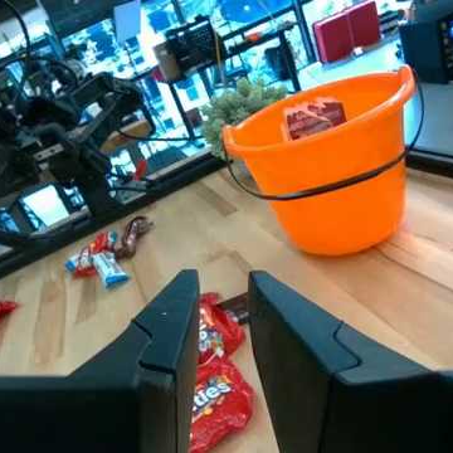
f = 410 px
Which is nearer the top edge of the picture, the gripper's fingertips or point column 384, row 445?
The gripper's fingertips
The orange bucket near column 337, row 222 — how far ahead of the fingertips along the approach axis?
9.3 inches
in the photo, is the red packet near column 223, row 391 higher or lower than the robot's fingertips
Lower
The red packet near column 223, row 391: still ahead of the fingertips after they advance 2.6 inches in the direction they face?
Yes
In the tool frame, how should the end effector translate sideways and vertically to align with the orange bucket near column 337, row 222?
4.4 inches to the right, then 2.6 inches down
